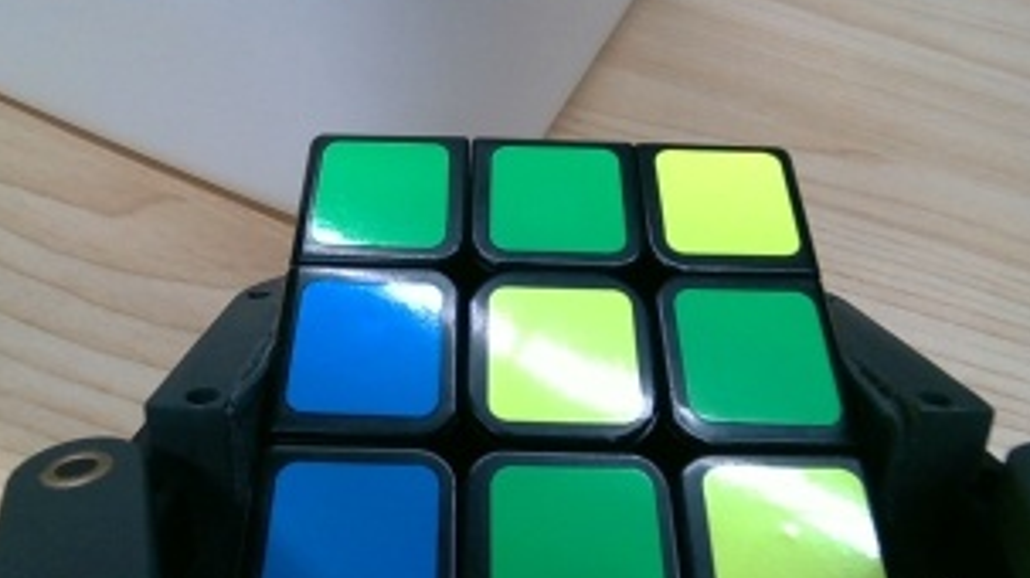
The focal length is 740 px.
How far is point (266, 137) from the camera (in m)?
0.150
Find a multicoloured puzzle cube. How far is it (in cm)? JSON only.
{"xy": [569, 406], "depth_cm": 7.7}
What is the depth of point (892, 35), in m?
0.229
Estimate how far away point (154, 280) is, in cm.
18.1
